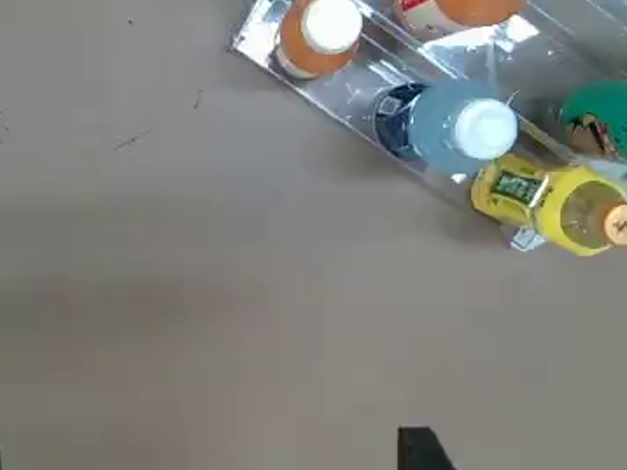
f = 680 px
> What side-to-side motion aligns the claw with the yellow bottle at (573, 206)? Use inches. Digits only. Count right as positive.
+9.8
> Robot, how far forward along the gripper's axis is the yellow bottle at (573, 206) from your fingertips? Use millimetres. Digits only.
342
